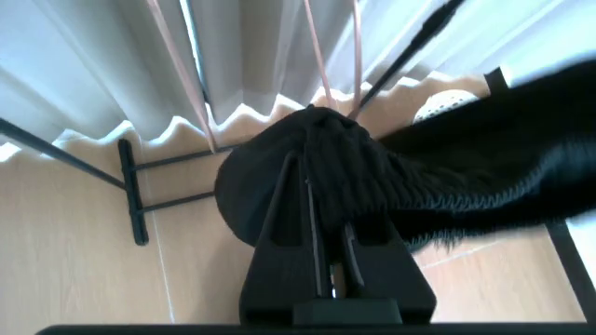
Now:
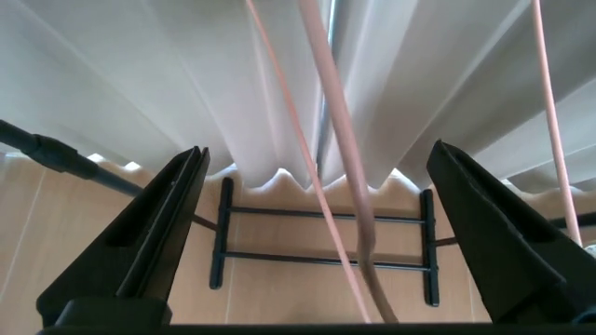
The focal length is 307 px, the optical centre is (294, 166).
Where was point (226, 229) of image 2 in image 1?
[136, 188]
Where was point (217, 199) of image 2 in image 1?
[117, 162]
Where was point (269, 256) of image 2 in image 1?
[187, 199]
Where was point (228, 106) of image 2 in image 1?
[95, 41]
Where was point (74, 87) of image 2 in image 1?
out of view
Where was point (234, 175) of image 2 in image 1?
[129, 135]
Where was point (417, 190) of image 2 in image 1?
[303, 108]
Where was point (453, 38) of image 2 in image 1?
out of view
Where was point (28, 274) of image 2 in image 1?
out of view
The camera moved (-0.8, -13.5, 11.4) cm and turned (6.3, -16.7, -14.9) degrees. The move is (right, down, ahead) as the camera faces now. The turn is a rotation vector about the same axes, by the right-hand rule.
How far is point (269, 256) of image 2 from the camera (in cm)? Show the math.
In image 1: (187, 199)
Lens distortion: small
Corrected for the turn = (187, 199) rotated by (-6.3, 16.7, 14.9) degrees = (270, 214)
Disparity in y = 214 − 256 = -42 px
Pixels from centre = 214 − 166 = 48 px
Depth = (focal length × move down − pixels from centre × move ahead) / disparity = (307 × (-13.5) − 48 × 11.4) / (-42) = (-4144.5 − 547.2) / (-42) = -4691.7 / (-42) = 111.7 cm
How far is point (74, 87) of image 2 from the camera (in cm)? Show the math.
In image 1: out of view, so can't triangulate
Depth by eye ≈ 63.0 cm
